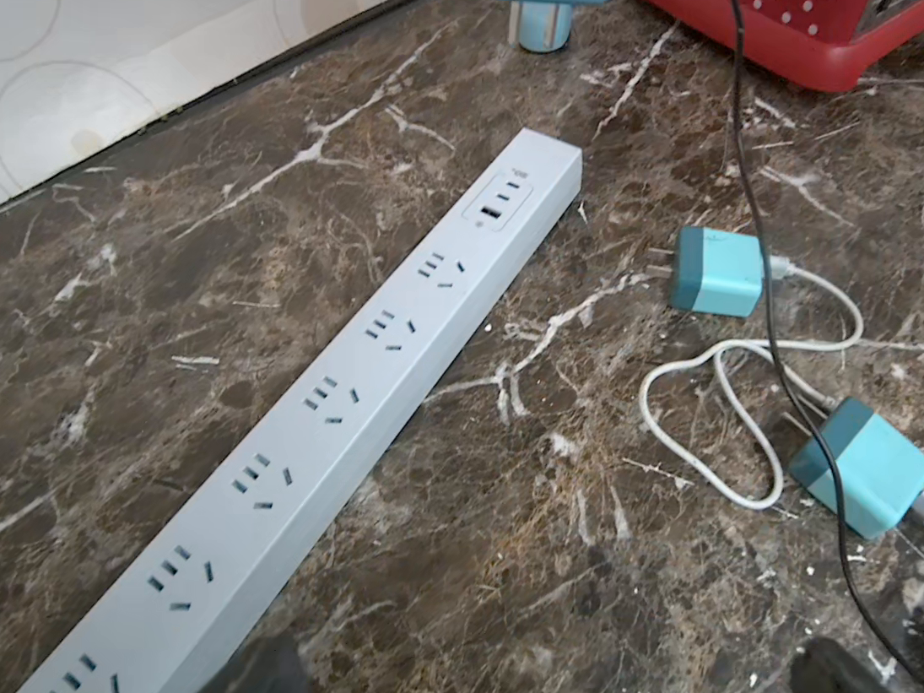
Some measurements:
If the arm drove the camera straight at either of the teal adapter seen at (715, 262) or the power strip at the same speed, which would leave more time to stop before impact?
Answer:
the teal adapter
If the aim is to nudge the teal adapter so it ends up nearer the power strip, should the gripper contact the teal adapter on its right or left side from the camera's perspective?
Answer:
right
To protect a centred gripper from the power strip, on which side should a bumper pad go, right or left?
Answer:
left
Would the teal adapter lead if the teal adapter and the power strip got reeled in toward the camera together?
Answer:
no
If the teal adapter is the target, is a leftward correction in the camera view the wrong move?
Answer:
yes
